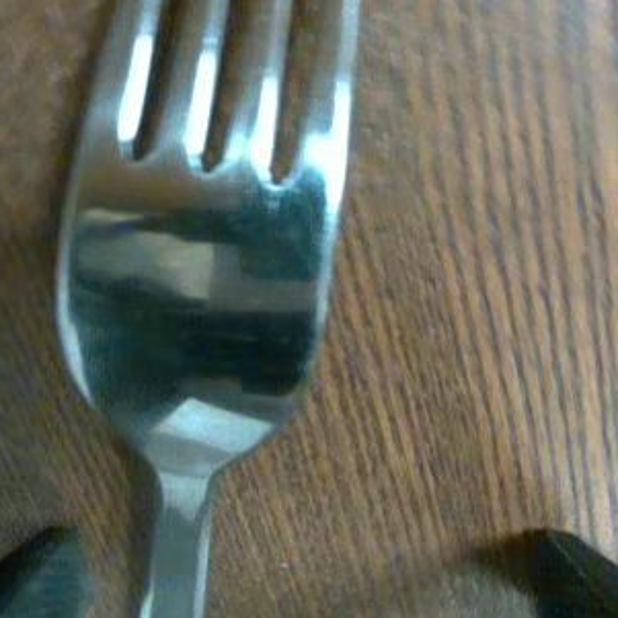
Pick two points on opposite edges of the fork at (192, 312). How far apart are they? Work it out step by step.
Real size ≈ 3.1 cm
Opposite edges: (58, 292), (320, 331)
Apparent size = √((320 − 58)² + (331 − 292)²) = 265 px
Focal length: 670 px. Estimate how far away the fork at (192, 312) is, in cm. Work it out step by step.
Depth = focal length × real size / apparent size = 670 × 3.1 / 265 = 7.8 cm
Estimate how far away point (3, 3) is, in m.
0.07
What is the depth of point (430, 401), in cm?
8.8
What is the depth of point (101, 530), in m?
0.10
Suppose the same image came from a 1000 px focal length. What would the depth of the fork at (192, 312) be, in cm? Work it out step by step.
Depth = focal length × real size / apparent size = 1000 × 3.1 / 265 = 11.7 cm
